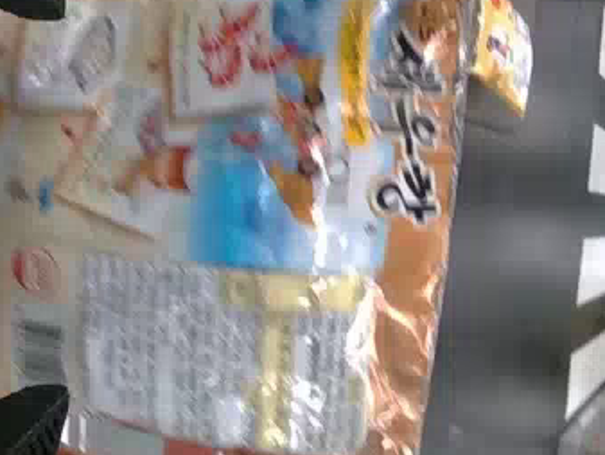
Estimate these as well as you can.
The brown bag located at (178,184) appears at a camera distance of 19.7 centimeters.
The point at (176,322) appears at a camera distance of 20.4 centimeters.
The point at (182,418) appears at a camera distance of 21.4 centimeters.
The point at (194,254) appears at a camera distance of 19.8 centimeters.
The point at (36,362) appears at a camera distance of 21.9 centimeters.
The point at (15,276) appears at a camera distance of 21.4 centimeters.
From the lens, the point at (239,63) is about 19.4 centimeters away.
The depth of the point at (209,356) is 20.5 centimeters.
